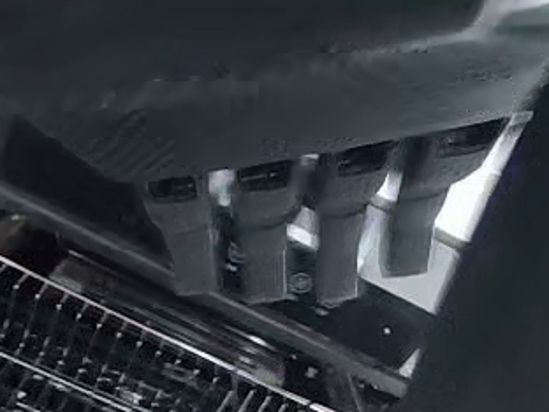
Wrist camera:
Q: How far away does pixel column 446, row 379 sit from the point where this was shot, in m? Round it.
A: 0.08 meters
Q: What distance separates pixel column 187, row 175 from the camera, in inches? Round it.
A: 4 inches
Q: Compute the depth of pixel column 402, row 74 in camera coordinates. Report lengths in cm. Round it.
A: 7 centimeters
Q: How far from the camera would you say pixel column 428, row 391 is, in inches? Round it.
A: 3 inches
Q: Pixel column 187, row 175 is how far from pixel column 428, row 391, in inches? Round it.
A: 2 inches
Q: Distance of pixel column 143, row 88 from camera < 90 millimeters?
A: yes
